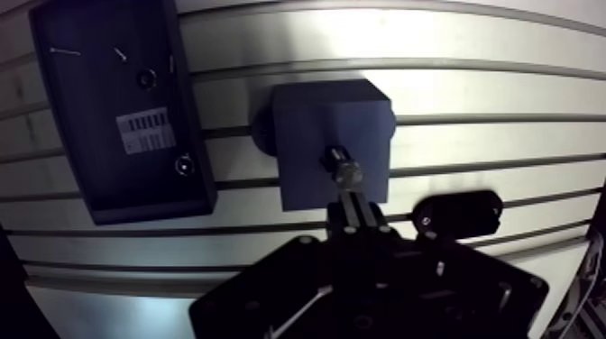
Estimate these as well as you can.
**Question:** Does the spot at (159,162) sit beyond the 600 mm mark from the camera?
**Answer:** No

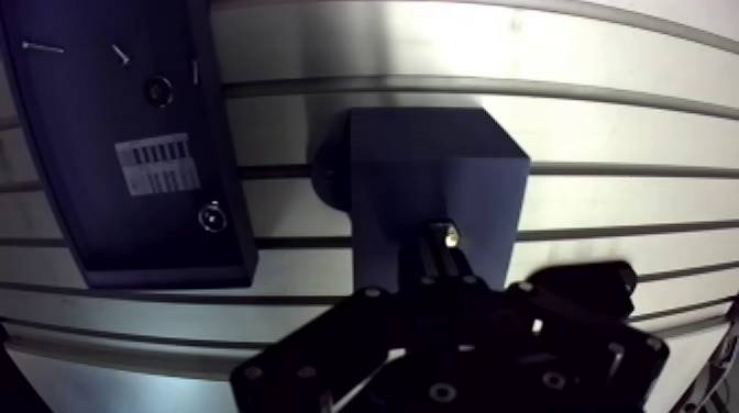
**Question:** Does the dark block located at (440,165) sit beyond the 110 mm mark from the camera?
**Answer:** Yes

